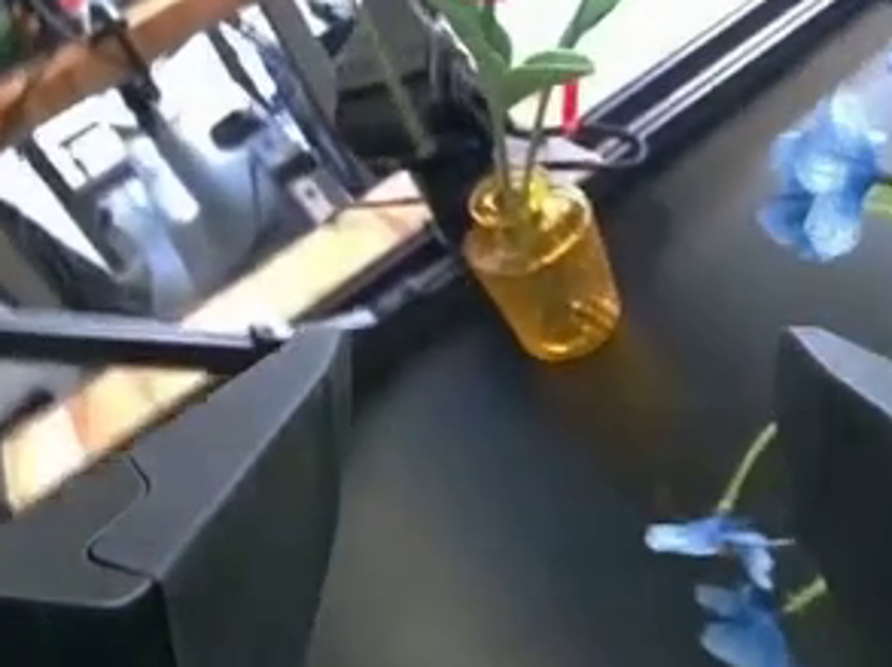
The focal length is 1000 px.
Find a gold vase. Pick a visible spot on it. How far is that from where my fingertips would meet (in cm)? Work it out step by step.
Where the fingertips would meet: at (590, 381), depth ≈ 10.9 cm
Gold vase: at (537, 254), depth ≈ 53.4 cm
Ahead = object depth - fingertip depth = 53.4 - 10.9 = 42.5 cm
Right of the fingertips ≈ 1.3 cm
Down from the fingertips ≈ 0.4 cm
Straight-line distance = √(ahead² + right² + down²) = √(42.5² + 1.3² + 0.4²) = 42.5 cm
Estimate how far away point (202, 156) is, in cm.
252.9
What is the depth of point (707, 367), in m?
0.524
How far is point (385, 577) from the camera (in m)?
0.495
